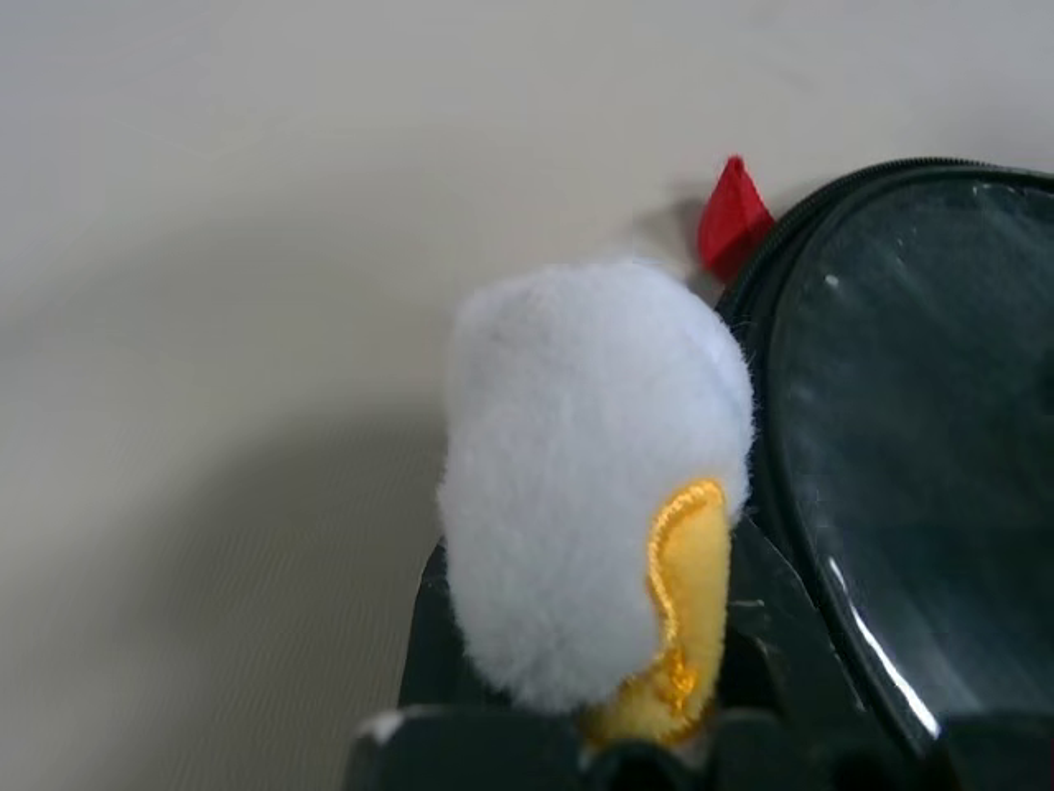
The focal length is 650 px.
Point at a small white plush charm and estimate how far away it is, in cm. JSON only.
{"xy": [595, 486], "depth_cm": 5.6}
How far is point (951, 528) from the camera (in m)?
0.117
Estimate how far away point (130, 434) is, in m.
0.108
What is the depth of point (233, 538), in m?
0.102
